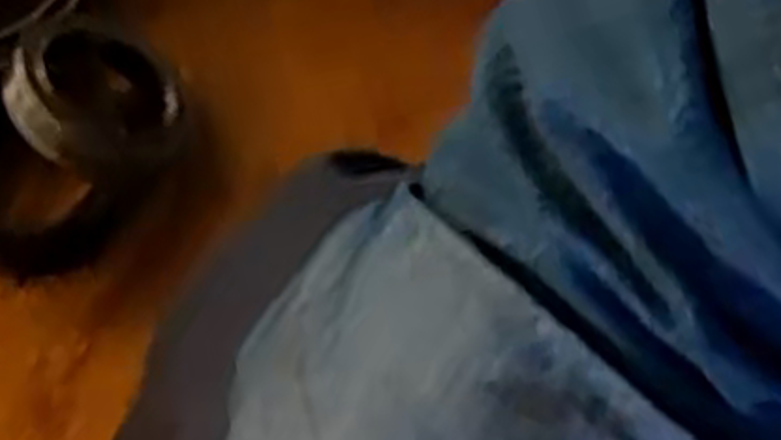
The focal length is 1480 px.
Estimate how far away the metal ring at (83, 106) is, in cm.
82.8
